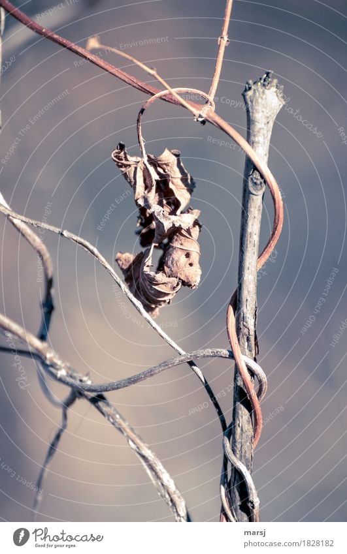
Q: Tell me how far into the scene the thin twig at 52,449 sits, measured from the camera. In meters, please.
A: Approx. 0.353 m
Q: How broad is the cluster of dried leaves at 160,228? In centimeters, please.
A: Approx. 3.5 cm
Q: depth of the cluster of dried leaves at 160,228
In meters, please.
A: Approx. 0.288 m
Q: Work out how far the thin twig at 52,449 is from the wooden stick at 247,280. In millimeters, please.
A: Approx. 142 mm
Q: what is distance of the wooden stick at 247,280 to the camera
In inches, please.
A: Approx. 10.8 in
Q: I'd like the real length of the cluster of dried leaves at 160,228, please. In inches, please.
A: Approx. 2.5 in
